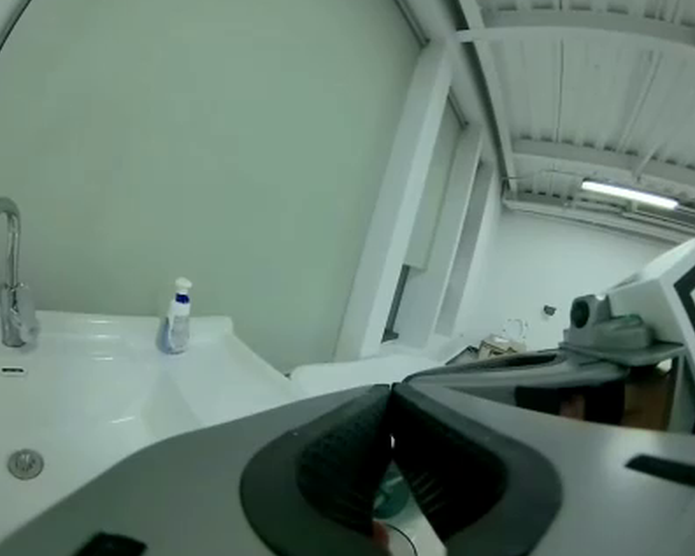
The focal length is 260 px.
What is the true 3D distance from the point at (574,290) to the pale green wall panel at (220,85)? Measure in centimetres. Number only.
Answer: 423.5
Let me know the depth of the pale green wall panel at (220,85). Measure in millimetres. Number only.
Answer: 601
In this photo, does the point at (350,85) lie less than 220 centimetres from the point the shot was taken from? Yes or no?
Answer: Yes
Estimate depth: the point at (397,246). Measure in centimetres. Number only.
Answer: 132.4
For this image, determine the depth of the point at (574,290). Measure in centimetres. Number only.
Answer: 287.4
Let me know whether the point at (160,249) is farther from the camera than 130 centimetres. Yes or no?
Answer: No
